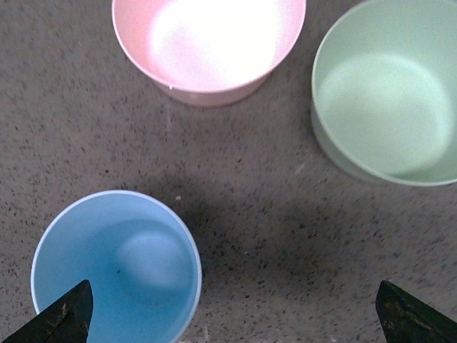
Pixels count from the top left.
The pale green bowl at 394,73 stays where it is. Does the blue cup at 121,240 need to be moved left or right to reach it?
A) left
B) right
Answer: B) right
In terms of the image's left and right, which way does the blue cup at 121,240 go to reach the pink bowl at 208,51?
A) left
B) right
Answer: B) right
Should the pink bowl at 208,51 go down or up in the frame in order to reach the blue cup at 121,240?
A) up
B) down
Answer: B) down
Considering only the image's vertical axis, to reach the pale green bowl at 394,73, which way does the blue cup at 121,240 need to move?
A) down
B) up
Answer: B) up
Is 100 mm of forward travel enough to carry the fingertips beyond the point where they line up with the pink bowl at 208,51?
A) No
B) Yes
Answer: A) No
